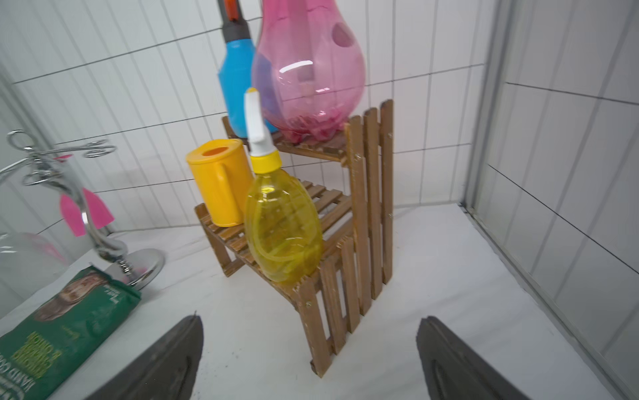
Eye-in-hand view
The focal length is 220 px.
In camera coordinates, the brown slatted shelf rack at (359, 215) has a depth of 28.6 centimetres.
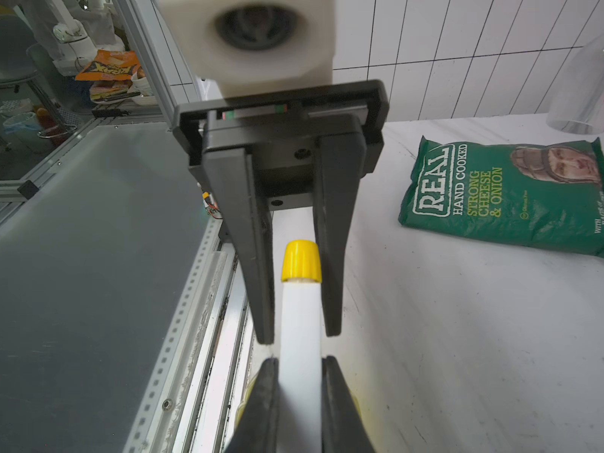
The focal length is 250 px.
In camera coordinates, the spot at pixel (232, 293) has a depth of 34.1 centimetres.
